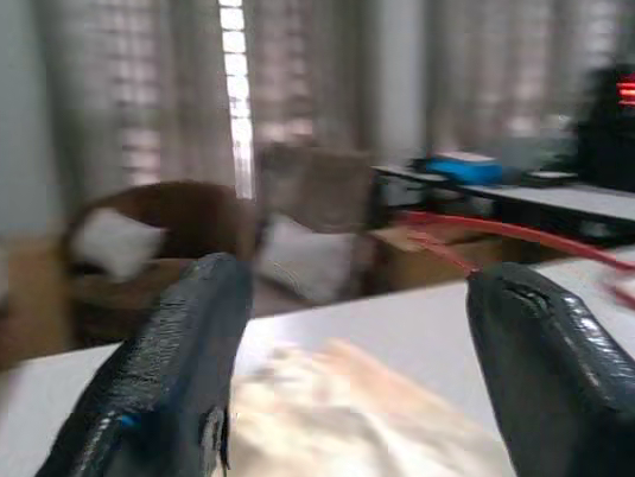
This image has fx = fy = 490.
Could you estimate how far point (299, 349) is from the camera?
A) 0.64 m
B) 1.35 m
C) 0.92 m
A) 0.64 m
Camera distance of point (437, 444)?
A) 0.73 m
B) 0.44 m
B) 0.44 m
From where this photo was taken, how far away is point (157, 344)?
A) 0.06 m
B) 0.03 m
A) 0.06 m
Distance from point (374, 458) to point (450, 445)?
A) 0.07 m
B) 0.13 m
A) 0.07 m
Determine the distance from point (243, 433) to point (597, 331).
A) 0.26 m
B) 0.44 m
B) 0.44 m
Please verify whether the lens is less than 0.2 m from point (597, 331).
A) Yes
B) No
A) Yes
